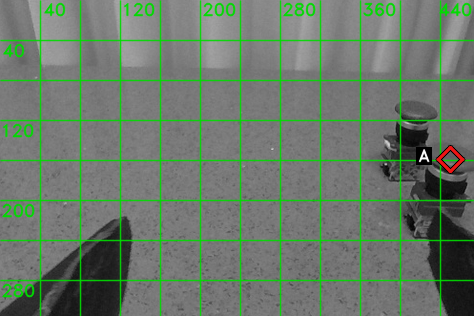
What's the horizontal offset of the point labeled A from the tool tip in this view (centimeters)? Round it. right by 15
